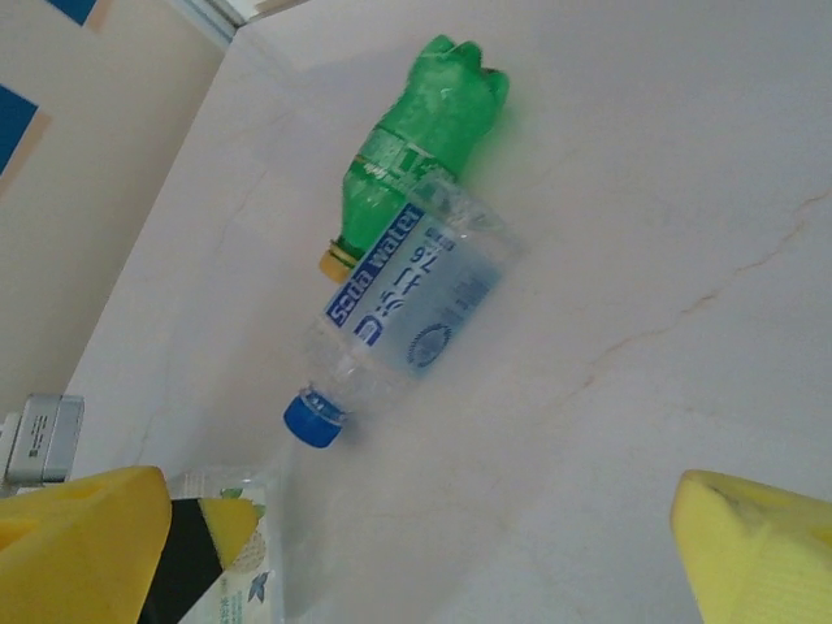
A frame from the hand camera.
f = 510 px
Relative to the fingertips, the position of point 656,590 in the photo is lower.
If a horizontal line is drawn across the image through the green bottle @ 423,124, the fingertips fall below it.
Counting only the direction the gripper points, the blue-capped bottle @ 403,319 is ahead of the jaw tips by 15.7 cm.
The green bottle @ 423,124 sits 24.5 cm from the gripper's fingertips.
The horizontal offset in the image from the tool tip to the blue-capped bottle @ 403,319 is 0.8 cm to the left.
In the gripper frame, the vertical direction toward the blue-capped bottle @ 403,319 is down.
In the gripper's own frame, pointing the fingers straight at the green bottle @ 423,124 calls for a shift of 0.2 cm to the right and 3.7 cm up.
